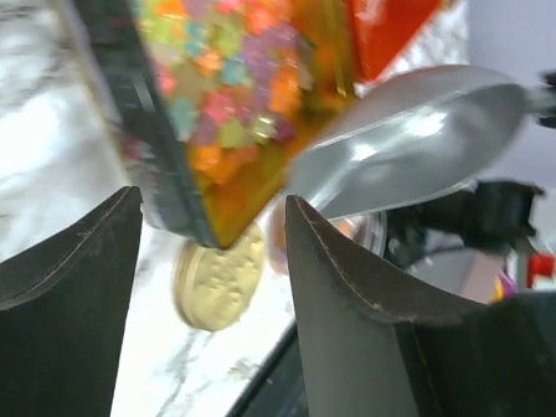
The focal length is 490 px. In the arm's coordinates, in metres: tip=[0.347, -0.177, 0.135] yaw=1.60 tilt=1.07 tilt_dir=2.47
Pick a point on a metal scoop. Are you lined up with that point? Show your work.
Metal scoop: at (430, 127)
Going straight down, the gripper lands at: (26, 163)
Error right in the picture ≈ 0.165 m
Error up in the picture ≈ 0.012 m
Picture right, in the arm's axes = (cos(yaw), sin(yaw)) = (cos(1.60), sin(1.60)) = (-0.029, 1.000)
Picture up, in the arm's axes = (-sin(yaw), cos(yaw)) = (-1.000, -0.029)
Move = error right · picture right + error up · picture up = 0.165 · (-0.029, 1.000) + 0.012 · (-1.000, -0.029) = (-0.017, 0.165) m
Target = tip + move = (0.347, -0.177) + (-0.017, 0.165) = (0.330, -0.012) m
Distance to move = √((-0.017)² + 0.165²) = 0.166 m
Lined up (within 0.02 m)? 0.166 ≥ 0.02, so no
